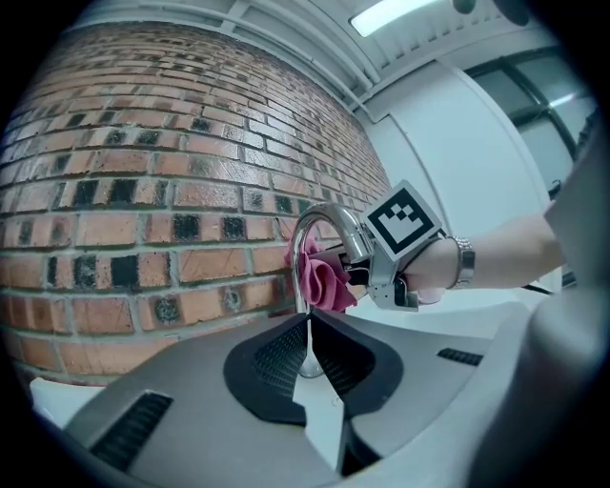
camera depth of the surface at 191,156:
0.205 m
the surface at 191,180 z-depth:
0.202 m
farther from viewpoint the surface at 180,172 vs the surface at 255,145:
The surface at 255,145
distance between the surface at 298,257 and the surface at 180,172:
0.258 m
